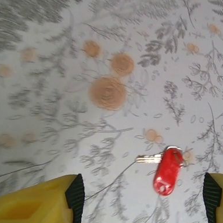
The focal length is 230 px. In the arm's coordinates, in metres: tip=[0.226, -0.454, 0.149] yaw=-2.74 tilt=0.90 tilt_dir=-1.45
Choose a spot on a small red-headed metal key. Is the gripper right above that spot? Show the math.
Small red-headed metal key: at (165, 174)
Spot straight below the gripper: (97, 191)
Error right in the image ~ 0.069 m
Error up in the image ~ 0.016 m
Image right, in the arm's axes = (cos(yaw), sin(yaw)) = (cos(-2.74), sin(-2.74)) = (-0.920, -0.391)
Image up, in the arm's axes = (-sin(yaw), cos(yaw)) = (0.391, -0.920)
Move = error right * image right + error up * image up = 0.069 * (-0.920, -0.391) + 0.016 * (0.391, -0.920) = (-0.057, -0.042) m
Goal = tip + move = (0.226, -0.454) + (-0.057, -0.042) = (0.169, -0.496) m
Length of the move = sqrt((-0.057)**2 + (-0.042)**2) = 0.071 m
Lined up (within 0.02 m)? 0.071 >= 0.02, so no
